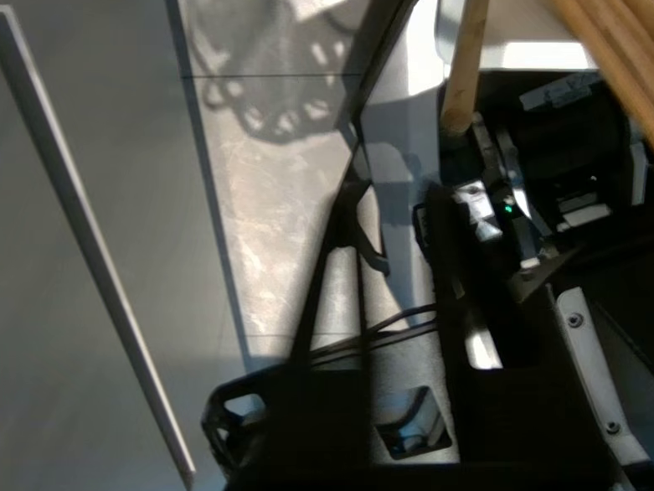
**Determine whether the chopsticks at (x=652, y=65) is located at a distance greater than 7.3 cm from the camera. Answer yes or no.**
Yes.

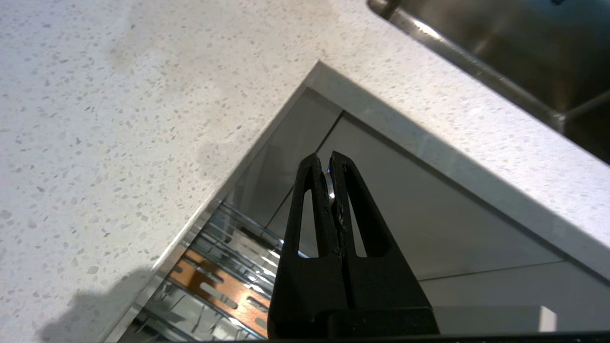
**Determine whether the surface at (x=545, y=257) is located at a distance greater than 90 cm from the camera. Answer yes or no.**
No.

